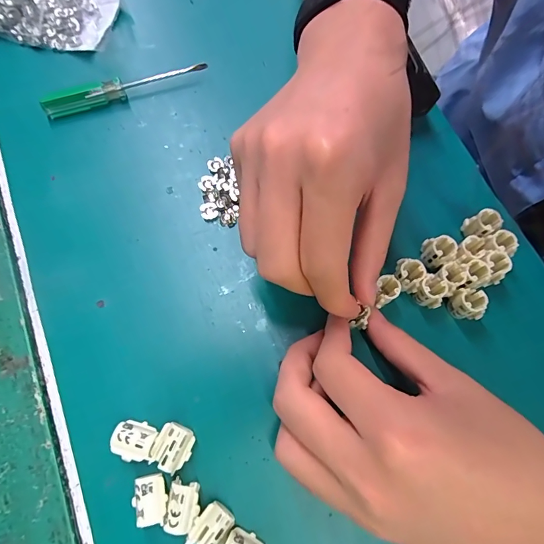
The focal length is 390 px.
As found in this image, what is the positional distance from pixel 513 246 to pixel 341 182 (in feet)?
0.461

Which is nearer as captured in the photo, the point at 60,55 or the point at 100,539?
the point at 100,539

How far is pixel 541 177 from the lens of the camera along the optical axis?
0.910ft

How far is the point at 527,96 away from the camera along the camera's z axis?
272 millimetres

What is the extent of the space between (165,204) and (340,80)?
14.1cm

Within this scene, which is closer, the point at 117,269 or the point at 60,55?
the point at 117,269

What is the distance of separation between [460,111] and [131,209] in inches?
14.49

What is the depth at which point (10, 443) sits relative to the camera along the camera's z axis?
0.694ft

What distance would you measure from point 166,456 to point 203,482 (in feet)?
0.091

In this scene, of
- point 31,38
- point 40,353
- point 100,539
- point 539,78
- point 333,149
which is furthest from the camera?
point 31,38

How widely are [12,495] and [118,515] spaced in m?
0.057

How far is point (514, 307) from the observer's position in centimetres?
25.6

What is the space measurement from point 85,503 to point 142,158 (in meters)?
0.213

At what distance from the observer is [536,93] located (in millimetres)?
266

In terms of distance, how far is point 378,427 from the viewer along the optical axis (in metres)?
0.154

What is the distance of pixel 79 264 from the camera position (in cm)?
24.7

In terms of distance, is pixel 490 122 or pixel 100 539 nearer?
pixel 100 539

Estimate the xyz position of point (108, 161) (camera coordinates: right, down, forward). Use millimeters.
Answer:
(-114, -77, 272)

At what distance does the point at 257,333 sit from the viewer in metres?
0.240

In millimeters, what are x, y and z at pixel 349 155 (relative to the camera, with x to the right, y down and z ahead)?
(31, -46, 155)

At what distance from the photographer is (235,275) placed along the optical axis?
0.247m

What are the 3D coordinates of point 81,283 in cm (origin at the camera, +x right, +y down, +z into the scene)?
(-11.9, 0.7, 24.4)

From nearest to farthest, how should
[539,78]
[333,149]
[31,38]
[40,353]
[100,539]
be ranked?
[333,149] → [100,539] → [40,353] → [539,78] → [31,38]
